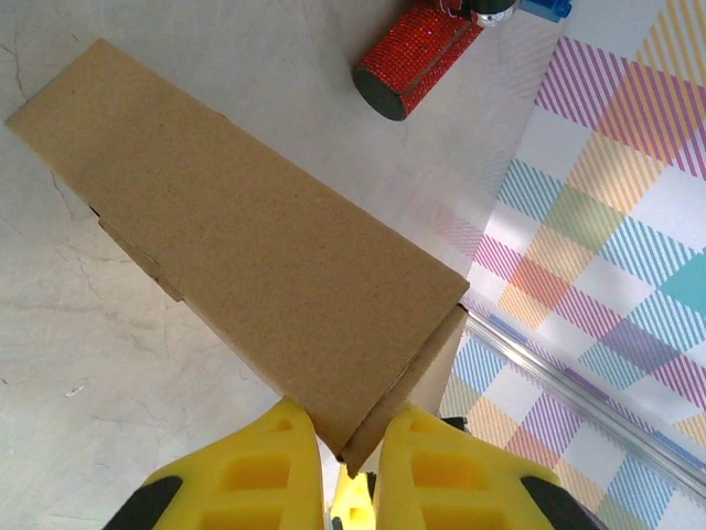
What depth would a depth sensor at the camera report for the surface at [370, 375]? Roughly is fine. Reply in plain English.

The camera is 9 centimeters from the surface at [370, 375].

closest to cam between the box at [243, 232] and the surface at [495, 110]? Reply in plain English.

It looks like the box at [243, 232] is nearer.

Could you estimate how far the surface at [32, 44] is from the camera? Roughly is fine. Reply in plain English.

About 12 centimeters.

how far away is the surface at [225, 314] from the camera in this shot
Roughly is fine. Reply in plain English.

Close to 10 centimeters.

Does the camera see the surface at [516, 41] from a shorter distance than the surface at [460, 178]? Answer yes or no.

yes

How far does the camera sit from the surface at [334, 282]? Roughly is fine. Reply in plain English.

Looks like 9 centimeters.

